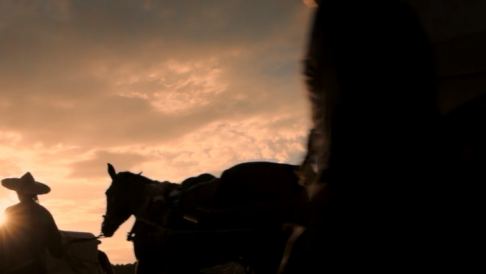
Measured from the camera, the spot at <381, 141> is 7.8 ft away.
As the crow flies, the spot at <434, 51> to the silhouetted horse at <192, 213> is 9.3 ft.
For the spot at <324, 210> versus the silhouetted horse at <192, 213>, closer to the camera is the spot at <324, 210>.
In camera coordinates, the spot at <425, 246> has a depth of 7.7 ft.
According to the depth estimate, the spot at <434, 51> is 8.1 ft from the camera.
